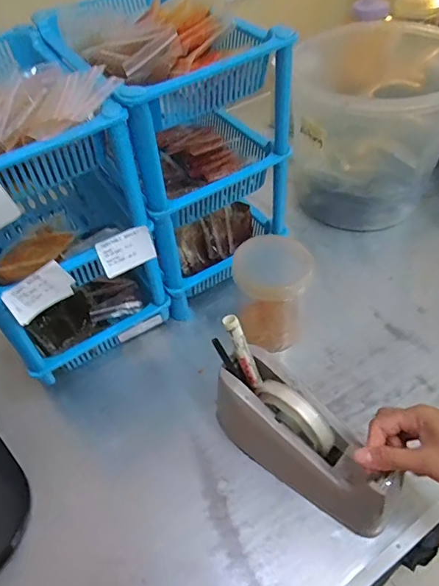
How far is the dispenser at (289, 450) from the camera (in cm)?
46.5
